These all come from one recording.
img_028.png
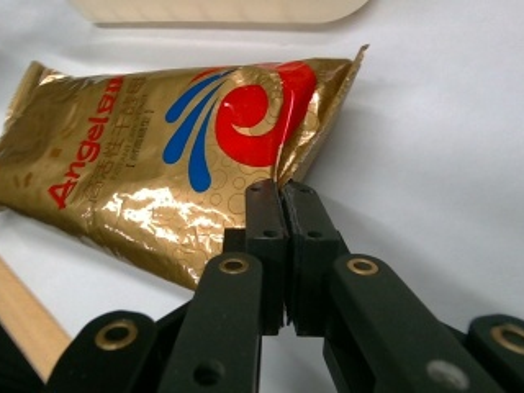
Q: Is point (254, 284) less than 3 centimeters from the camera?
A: No.
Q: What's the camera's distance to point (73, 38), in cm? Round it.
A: Around 26 centimeters.
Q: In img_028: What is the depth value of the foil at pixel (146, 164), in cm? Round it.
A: Around 13 centimeters.
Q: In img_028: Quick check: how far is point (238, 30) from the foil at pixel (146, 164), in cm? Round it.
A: Around 10 centimeters.
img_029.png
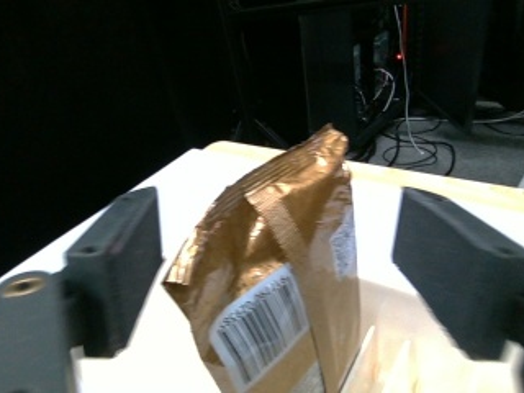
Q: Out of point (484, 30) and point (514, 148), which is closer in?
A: Point (484, 30).
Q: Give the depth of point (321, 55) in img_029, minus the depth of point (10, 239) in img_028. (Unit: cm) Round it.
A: 130 centimeters.
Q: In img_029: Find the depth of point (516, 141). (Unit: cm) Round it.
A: Around 159 centimeters.
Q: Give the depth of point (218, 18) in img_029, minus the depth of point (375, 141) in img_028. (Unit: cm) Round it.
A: 123 centimeters.
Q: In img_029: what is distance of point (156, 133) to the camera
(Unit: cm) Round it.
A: Around 140 centimeters.
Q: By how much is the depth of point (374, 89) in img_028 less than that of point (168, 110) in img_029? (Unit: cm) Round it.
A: 127 centimeters.
